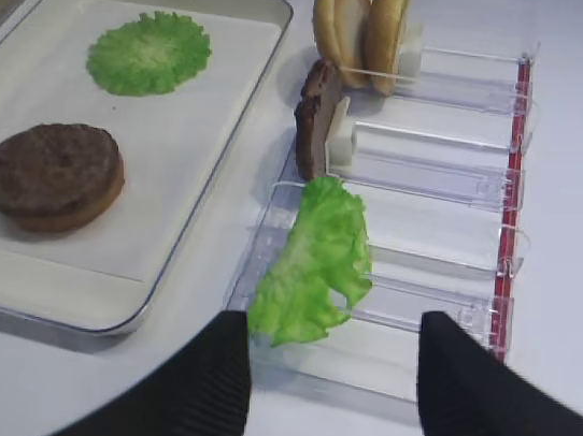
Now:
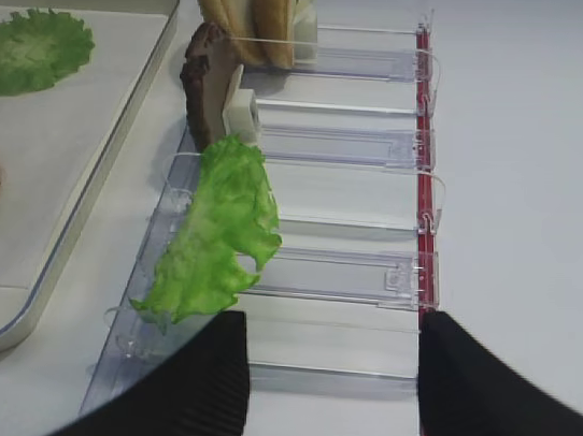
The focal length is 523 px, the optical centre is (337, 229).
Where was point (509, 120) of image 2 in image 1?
out of view
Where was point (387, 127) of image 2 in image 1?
[478, 161]
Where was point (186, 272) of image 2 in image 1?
[285, 298]
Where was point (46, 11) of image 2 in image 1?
[170, 13]
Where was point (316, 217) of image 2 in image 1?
[400, 247]
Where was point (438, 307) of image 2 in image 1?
[508, 353]
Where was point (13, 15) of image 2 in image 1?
[141, 15]
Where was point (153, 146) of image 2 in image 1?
[257, 159]
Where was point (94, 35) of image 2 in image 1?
[211, 42]
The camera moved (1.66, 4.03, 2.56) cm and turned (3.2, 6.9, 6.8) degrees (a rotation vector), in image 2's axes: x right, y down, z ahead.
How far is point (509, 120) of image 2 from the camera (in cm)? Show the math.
Match in image 1: out of view, so can't triangulate
Estimated depth ~ 42.3 cm
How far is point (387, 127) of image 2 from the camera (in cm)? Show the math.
Match in image 1: (478, 161)
Lens distortion: small
Without the rotation = (478, 161) rotated by (-3.2, -6.9, -6.8) degrees = (405, 180)
Disparity in y = 180 - 127 = 53 px
Pixels from centre = 180 - 229 = -49 px
Depth = (focal length * move down - pixels from centre * move ahead) / disparity = (523 * 4.03 - (-49) * 2.56) / 53 = (2107.69 - (-125.44)) / 53 = 2233.13 / 53 = 42.1 cm
